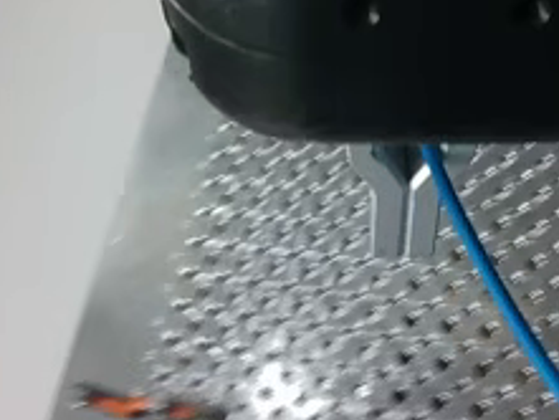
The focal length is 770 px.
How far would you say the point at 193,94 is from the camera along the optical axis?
0.503m

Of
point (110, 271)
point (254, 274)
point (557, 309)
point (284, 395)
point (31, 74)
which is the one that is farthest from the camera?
point (31, 74)

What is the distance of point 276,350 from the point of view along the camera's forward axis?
1.369ft

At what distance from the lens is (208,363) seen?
16.79 inches

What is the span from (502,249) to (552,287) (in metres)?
0.032

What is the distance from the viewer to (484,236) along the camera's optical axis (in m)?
0.409

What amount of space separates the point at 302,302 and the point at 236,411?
6.6cm

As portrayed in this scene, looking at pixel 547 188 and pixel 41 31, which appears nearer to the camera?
pixel 547 188

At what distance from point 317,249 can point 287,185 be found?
0.046 m

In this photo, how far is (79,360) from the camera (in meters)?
0.450

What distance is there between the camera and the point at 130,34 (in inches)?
21.71

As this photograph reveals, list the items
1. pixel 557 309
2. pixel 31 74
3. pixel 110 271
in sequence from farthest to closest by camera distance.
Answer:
pixel 31 74, pixel 110 271, pixel 557 309

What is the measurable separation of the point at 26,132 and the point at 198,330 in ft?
0.658

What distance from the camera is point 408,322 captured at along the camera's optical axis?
0.404m

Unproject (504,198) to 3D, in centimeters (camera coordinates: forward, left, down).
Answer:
(41.3, -12.3, -0.6)

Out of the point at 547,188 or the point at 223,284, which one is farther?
the point at 223,284

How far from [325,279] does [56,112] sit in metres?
0.234

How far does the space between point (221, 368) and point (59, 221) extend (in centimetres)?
15.3

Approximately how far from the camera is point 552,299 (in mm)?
384

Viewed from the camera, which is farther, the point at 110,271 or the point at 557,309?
the point at 110,271

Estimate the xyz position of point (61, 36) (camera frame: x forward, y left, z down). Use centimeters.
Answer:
(56.6, 15.5, -12.5)

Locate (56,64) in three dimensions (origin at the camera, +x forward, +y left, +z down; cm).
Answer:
(55.6, 15.6, -10.3)

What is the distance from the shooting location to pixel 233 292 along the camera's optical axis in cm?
43.8
